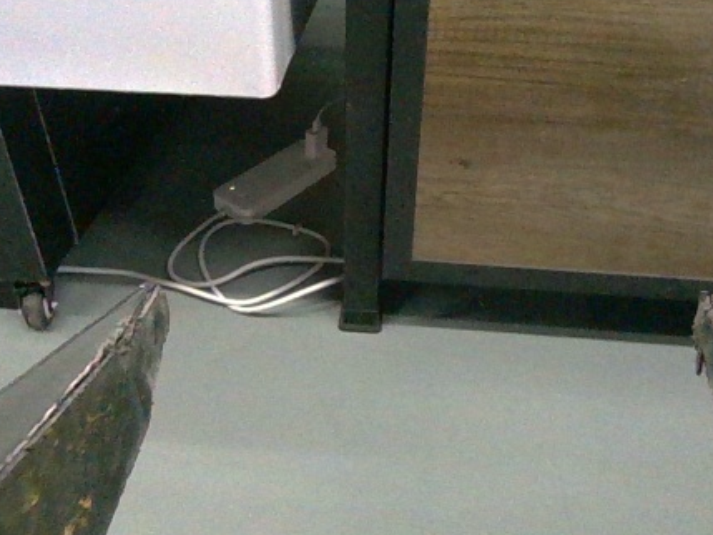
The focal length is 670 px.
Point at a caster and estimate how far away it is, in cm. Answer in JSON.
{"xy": [37, 301], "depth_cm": 79.6}
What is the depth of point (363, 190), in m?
0.701
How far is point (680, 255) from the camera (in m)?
0.693
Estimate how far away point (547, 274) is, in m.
0.732
